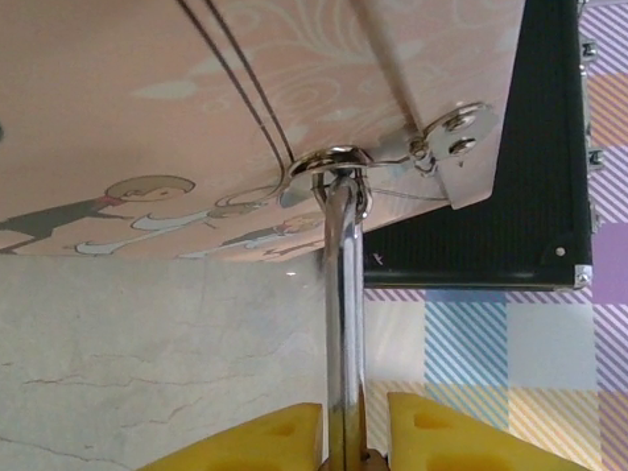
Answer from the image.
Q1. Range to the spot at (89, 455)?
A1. Approximately 18.2 cm

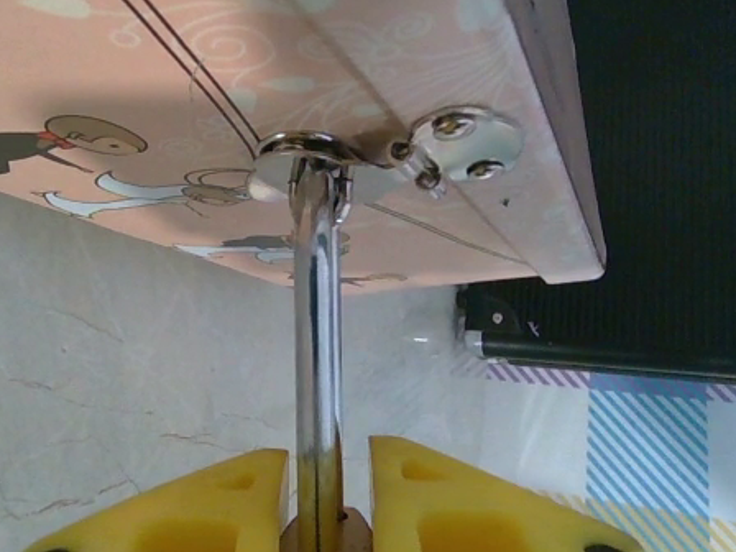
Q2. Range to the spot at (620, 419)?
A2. Approximately 55.9 cm

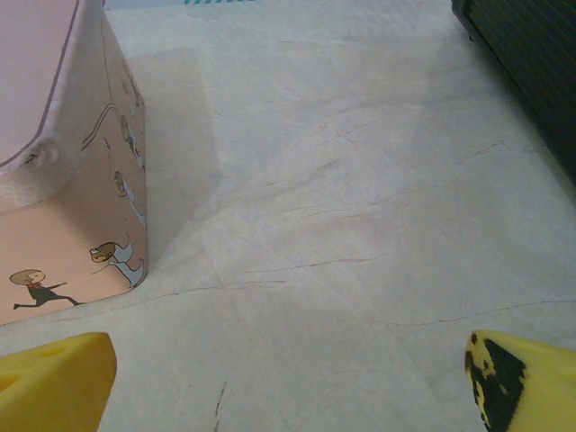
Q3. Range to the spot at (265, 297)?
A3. Approximately 16.4 cm

